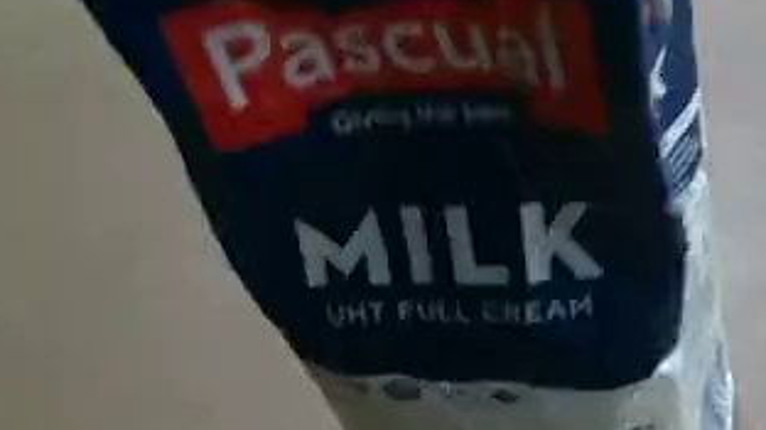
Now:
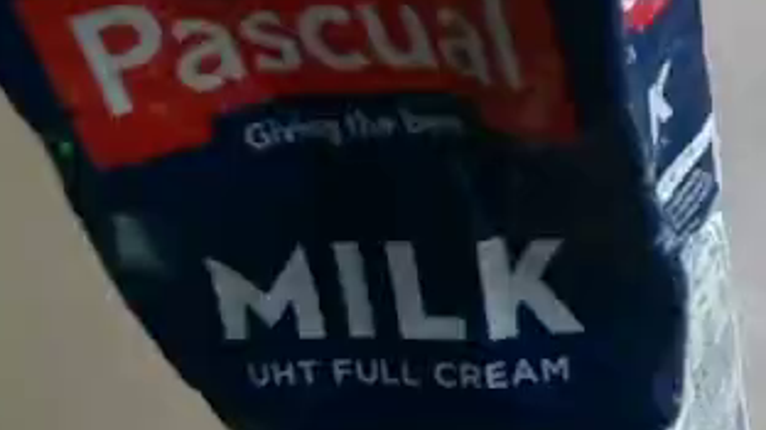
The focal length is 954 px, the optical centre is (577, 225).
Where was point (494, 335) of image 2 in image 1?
[532, 280]
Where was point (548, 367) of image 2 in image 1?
[575, 305]
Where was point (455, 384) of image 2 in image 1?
[499, 319]
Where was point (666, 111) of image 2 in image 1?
[662, 89]
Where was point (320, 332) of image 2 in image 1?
[387, 280]
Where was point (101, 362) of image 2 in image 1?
[127, 309]
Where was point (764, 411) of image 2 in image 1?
[738, 347]
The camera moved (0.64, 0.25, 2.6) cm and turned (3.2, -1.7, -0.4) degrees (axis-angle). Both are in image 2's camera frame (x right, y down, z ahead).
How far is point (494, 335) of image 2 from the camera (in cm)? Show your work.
Same point in image 1: (532, 280)
Lens distortion: small
Without the rotation = (532, 280) rotated by (-3.2, 1.7, 0.4) degrees = (560, 333)
Disparity in x = 560 - 494 = 66 px
Pixels from centre = 560 - 577 = -17 px
Depth = (focal length · move right - pixels from centre · move ahead) / disparity = (954 · 0.64 - (-17) · 2.6) / 66 = (610.56 - (-44.2)) / 66 = 654.76 / 66 = 9.9 cm
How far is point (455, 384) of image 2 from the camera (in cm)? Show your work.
Same point in image 1: (499, 319)
Lens distortion: small
Without the rotation = (499, 319) rotated by (-3.2, 1.7, 0.4) degrees = (526, 372)
Disparity in x = 526 - 455 = 71 px
Pixels from centre = 526 - 577 = -51 px
Depth = (focal length · move right - pixels from centre · move ahead) / disparity = (954 · 0.64 - (-51) · 2.6) / 71 = (610.56 - (-132.6)) / 71 = 743.16 / 71 = 10.5 cm
